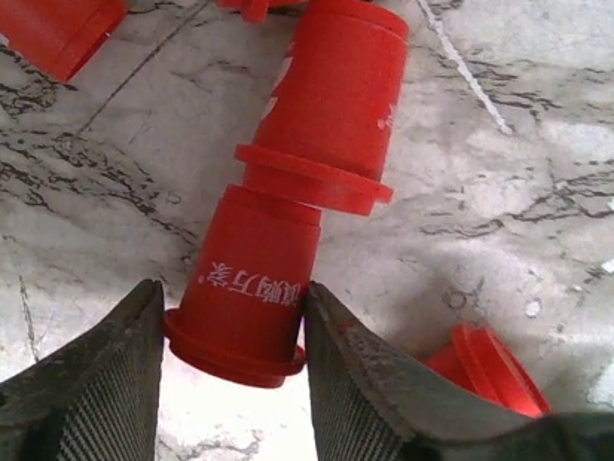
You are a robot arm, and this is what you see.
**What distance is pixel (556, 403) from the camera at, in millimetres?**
172 millimetres

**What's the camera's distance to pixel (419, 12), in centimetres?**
14.4 centimetres

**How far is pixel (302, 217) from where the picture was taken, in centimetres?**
13.3 centimetres

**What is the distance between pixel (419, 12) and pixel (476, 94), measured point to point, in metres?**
0.025 metres

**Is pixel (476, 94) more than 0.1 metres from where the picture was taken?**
Yes

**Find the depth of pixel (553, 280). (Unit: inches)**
6.4 inches

